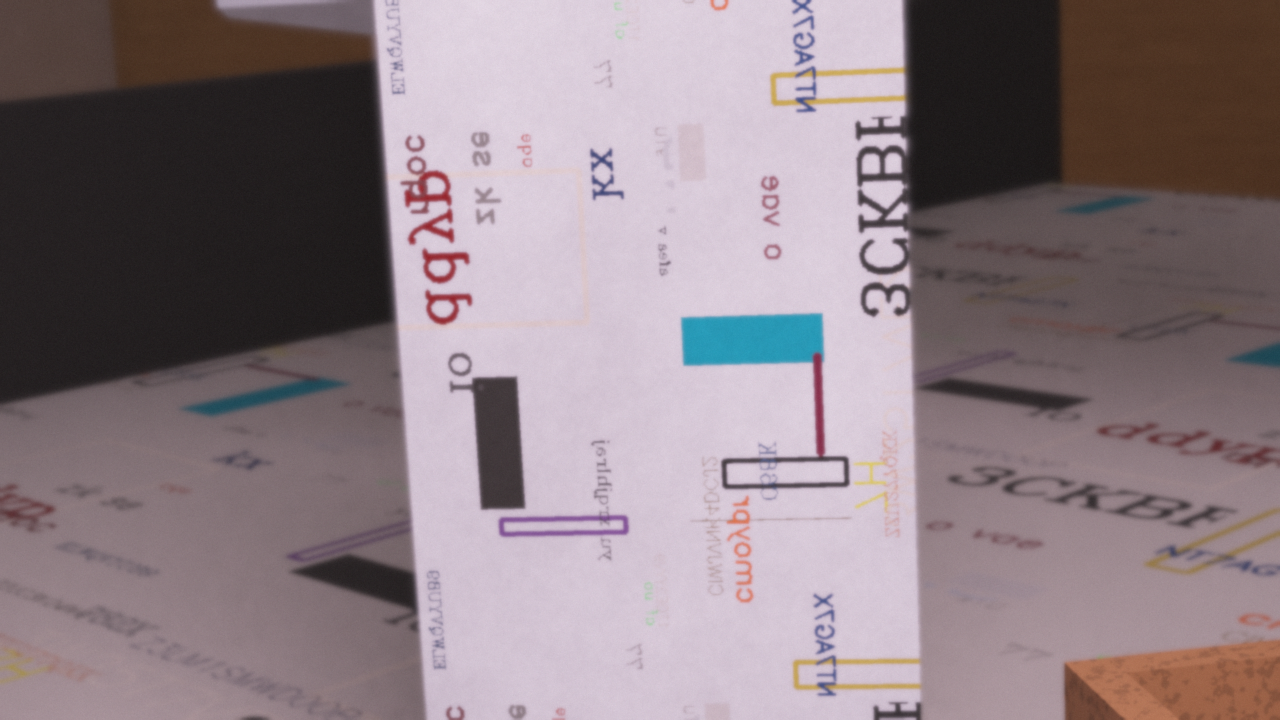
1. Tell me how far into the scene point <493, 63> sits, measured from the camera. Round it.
From the lens, point <493, 63> is about 32 cm away.
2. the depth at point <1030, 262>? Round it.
The image puts point <1030, 262> at a depth of 101 cm.
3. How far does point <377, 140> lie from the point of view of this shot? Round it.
The camera is separated from point <377, 140> by 93 cm.
